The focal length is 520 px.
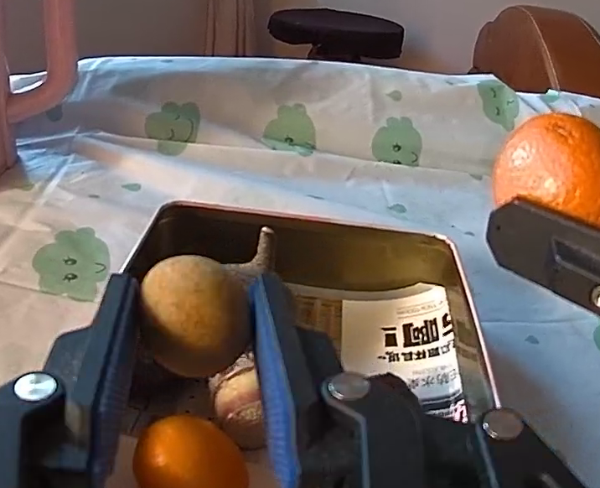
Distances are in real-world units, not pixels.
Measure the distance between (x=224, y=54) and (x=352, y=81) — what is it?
78.68 inches

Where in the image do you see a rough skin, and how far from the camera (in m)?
(195, 317), 0.104 m

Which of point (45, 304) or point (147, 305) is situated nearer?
point (147, 305)

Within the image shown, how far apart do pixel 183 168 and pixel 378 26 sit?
193.2cm

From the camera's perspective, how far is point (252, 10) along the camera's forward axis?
7.312 feet

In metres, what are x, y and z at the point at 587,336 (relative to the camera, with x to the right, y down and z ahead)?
(0.169, 0.059, 0.262)

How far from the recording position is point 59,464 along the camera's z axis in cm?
6.5

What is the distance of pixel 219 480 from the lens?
0.493 feet

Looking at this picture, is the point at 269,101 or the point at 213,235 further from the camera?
the point at 269,101

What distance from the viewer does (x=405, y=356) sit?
236mm

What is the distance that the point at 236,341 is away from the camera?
10.9cm

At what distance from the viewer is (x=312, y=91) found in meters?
0.425

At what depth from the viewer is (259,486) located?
0.175 meters

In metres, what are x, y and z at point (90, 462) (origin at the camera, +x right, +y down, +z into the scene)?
(-0.029, 0.034, 0.067)

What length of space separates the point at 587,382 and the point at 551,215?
0.567 ft

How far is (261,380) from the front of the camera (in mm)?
100

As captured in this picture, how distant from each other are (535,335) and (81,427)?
251 mm

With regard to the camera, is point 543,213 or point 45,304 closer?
point 543,213
